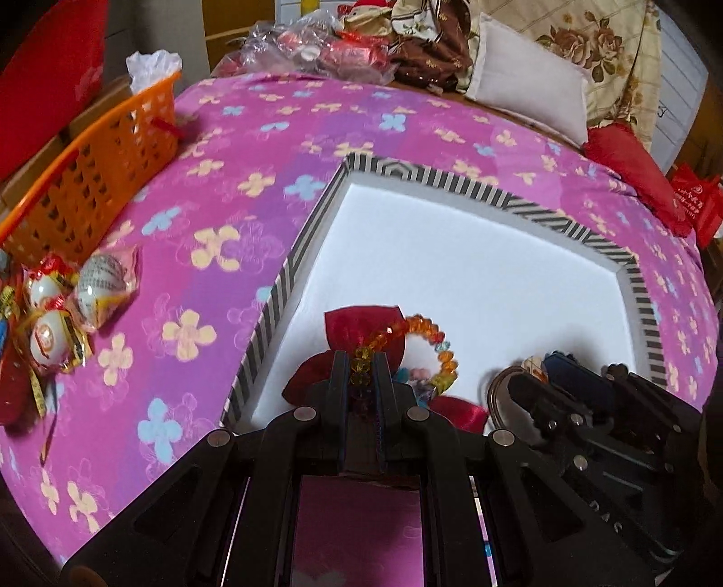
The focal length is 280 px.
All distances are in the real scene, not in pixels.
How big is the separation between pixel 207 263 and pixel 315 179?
0.439 ft

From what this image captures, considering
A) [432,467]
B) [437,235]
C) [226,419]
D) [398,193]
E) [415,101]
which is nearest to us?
[432,467]

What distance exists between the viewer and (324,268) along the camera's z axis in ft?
0.643

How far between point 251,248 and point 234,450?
0.167 m

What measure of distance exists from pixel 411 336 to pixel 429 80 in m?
0.710

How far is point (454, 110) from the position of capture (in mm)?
411

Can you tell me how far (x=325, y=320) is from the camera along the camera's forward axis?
17.1cm

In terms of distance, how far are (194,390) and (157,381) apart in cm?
3.3

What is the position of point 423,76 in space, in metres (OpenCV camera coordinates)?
(0.170, -0.564, 0.539)

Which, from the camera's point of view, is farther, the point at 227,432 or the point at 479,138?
the point at 479,138

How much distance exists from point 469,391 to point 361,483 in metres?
0.085

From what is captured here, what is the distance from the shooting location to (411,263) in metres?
0.203

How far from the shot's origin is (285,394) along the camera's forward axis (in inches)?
5.73

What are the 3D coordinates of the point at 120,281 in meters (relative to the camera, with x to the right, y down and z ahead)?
(-0.189, -0.012, 0.162)

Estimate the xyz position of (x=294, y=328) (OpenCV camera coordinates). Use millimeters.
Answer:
(-39, 21, 171)

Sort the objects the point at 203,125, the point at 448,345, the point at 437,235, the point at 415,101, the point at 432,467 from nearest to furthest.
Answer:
the point at 432,467 < the point at 448,345 < the point at 437,235 < the point at 203,125 < the point at 415,101

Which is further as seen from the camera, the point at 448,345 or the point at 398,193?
the point at 398,193

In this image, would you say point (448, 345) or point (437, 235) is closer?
point (448, 345)

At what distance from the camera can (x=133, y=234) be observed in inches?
8.27

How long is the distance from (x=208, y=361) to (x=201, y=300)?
47 millimetres

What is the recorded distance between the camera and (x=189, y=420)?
13.6 centimetres

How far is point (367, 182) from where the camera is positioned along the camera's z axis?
23.9cm

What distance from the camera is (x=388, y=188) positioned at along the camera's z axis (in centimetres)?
24.0
